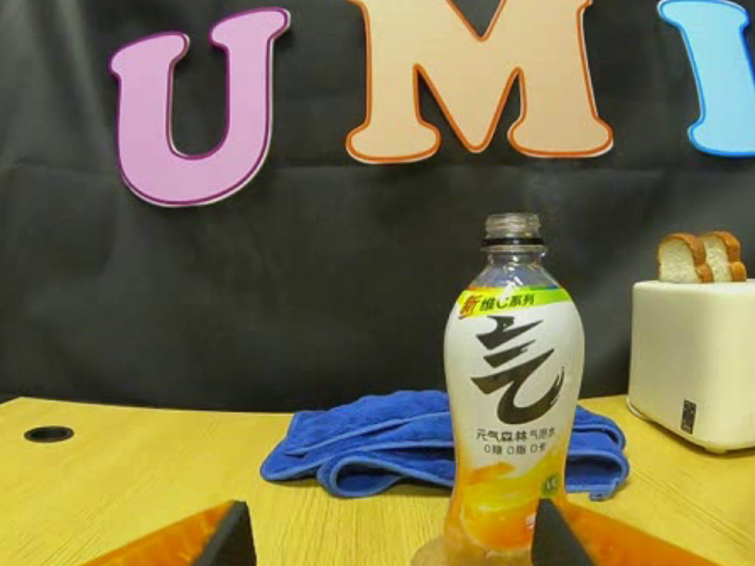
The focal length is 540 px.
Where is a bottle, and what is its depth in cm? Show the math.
Position in the image: (512, 333)
Opposite edges: (449, 403), (574, 404)
Apparent size = sqrt((574 - 449)^2 + (404 - 403)^2) = 125 px
Actual size: about 5.5 cm
Distance = focal length * actual size / apparent size = 540 * 5.5 / 125 = 23.8 cm
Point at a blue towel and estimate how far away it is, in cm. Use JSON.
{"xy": [370, 443], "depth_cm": 40.0}
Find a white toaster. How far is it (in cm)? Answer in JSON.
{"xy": [723, 337], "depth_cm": 40.8}
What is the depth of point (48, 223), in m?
0.744
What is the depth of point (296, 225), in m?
0.741
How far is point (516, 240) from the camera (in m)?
0.235
